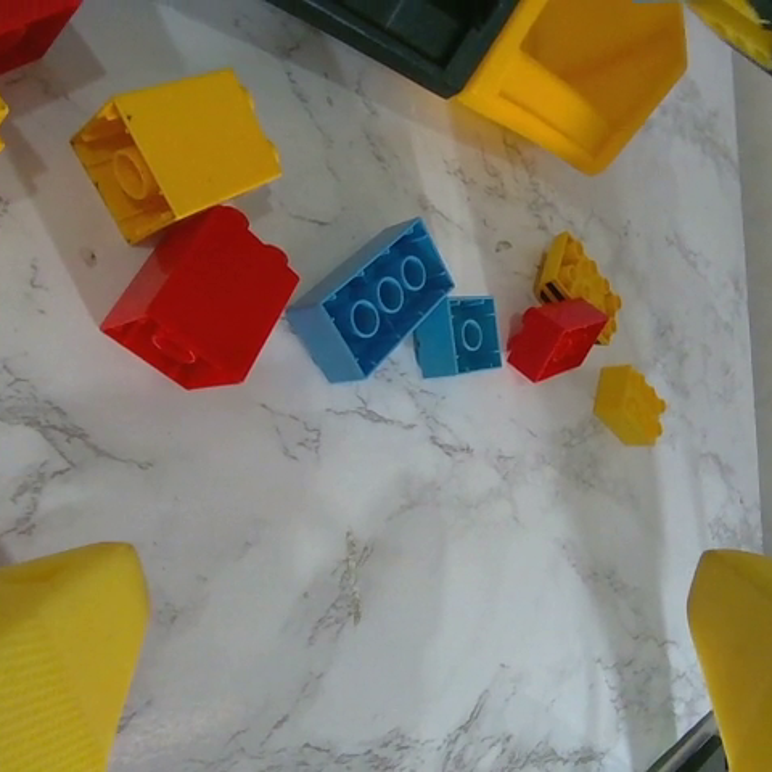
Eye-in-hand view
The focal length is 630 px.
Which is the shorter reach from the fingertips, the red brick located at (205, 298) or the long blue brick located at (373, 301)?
The red brick
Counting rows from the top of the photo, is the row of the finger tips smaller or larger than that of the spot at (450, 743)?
Smaller
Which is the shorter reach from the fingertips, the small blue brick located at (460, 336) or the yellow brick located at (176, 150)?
The yellow brick
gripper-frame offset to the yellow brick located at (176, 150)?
63 mm to the left, 45 mm up, 100 mm forward
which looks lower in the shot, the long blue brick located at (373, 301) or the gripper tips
The gripper tips
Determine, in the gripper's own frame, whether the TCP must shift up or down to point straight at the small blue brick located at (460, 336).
Down
